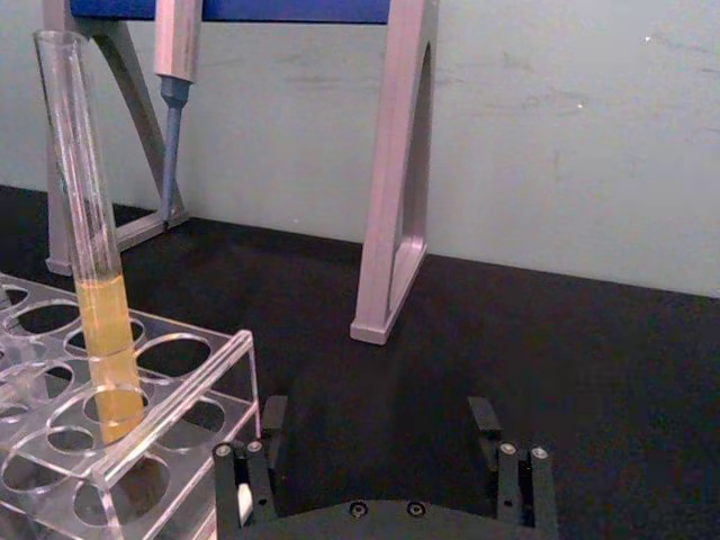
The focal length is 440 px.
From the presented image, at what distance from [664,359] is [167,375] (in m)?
0.338

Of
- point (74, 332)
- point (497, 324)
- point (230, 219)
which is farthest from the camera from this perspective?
point (230, 219)

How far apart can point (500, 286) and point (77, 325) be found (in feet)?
1.057

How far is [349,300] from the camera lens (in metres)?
0.363

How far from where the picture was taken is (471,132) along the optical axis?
0.403 metres

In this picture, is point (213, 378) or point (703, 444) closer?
point (213, 378)

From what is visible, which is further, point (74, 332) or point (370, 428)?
point (370, 428)

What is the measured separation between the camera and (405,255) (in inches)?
16.25

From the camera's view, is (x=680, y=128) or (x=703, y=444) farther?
(x=680, y=128)

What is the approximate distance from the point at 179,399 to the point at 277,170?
360mm

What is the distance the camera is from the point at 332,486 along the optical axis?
0.210 meters

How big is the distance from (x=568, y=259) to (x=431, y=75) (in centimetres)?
22.3

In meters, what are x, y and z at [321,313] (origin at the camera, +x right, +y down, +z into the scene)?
(-0.028, 0.033, 0.345)

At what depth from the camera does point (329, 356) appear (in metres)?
0.298

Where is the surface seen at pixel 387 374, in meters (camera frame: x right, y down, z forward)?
(0.019, 0.066, 0.283)

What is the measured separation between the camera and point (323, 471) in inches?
8.53

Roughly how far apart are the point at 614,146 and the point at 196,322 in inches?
14.61

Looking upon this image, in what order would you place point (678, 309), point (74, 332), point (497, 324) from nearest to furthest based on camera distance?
point (74, 332)
point (497, 324)
point (678, 309)

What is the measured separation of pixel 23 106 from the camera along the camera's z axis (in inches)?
21.69

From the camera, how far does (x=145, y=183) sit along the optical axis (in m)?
0.541

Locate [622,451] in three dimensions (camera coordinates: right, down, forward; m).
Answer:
(0.142, 0.097, 0.234)

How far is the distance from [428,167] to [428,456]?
0.249 m

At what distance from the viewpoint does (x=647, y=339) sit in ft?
1.083
